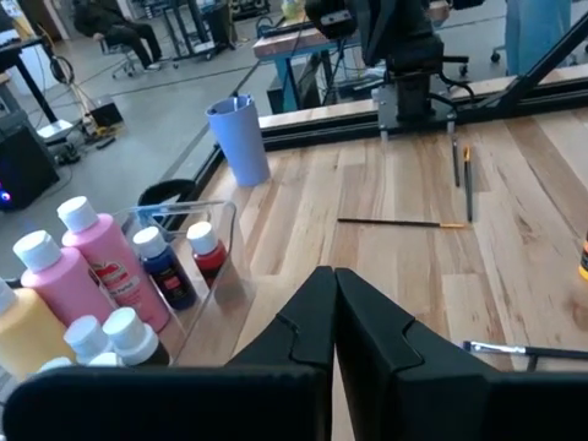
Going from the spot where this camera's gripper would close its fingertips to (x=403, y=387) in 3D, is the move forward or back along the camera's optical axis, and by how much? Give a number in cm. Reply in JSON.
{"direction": "back", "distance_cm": 5.4}

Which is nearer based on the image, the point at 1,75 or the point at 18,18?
the point at 1,75

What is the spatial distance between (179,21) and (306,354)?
21.192 ft

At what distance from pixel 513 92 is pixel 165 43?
6440 mm

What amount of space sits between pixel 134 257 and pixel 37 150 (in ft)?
11.59

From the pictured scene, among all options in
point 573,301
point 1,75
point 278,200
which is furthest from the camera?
point 1,75

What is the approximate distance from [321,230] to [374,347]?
0.45 metres

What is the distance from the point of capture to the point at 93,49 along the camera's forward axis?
575.8 cm

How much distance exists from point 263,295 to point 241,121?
281 millimetres

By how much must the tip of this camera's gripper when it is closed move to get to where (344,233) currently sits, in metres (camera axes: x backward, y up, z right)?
(-0.391, 0.004, 0.053)

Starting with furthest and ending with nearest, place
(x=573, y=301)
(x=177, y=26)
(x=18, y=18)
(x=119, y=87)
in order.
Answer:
(x=177, y=26)
(x=119, y=87)
(x=18, y=18)
(x=573, y=301)

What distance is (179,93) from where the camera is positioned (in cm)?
465.0

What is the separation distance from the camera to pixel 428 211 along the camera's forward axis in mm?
494

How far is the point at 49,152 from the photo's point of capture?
346.3 centimetres

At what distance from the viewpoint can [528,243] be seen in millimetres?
411

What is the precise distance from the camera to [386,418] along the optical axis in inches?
2.49

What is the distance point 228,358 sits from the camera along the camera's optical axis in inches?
15.18

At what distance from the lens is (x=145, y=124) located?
13.459 ft

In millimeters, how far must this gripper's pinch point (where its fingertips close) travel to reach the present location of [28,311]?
284

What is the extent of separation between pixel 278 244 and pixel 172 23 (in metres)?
6.41

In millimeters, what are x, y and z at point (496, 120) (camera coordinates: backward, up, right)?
(-639, 163, 330)

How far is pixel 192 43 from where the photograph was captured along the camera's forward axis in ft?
19.45

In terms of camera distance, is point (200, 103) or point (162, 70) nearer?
point (200, 103)

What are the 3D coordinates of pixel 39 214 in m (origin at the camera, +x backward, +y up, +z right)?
(-2.925, 0.041, -1.871)

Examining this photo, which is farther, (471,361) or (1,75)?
(1,75)

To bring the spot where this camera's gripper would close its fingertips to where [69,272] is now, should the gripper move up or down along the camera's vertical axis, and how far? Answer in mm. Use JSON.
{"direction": "down", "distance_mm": 23}

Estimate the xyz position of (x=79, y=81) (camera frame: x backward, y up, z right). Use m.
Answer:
(-5.373, 1.880, -2.903)
